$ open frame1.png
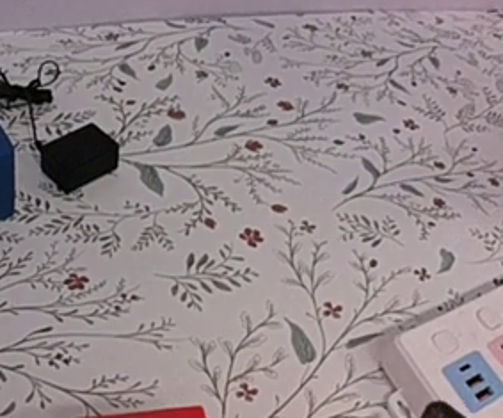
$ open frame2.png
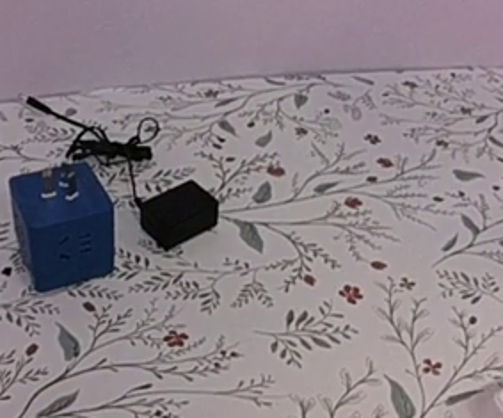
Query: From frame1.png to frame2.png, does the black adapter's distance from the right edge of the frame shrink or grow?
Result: shrink
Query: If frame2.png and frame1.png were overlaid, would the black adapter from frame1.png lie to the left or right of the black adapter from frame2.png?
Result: left
